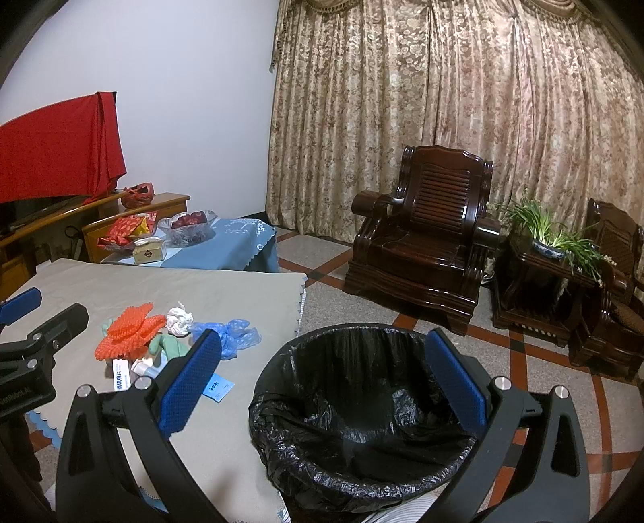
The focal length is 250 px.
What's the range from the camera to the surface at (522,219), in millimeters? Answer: 1173 mm
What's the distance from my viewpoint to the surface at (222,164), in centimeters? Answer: 210.4 cm
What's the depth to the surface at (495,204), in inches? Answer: 55.8 in
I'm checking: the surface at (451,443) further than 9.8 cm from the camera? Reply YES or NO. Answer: YES
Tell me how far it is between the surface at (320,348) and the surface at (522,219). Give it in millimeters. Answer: 1538 mm
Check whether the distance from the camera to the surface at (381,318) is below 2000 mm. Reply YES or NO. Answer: YES
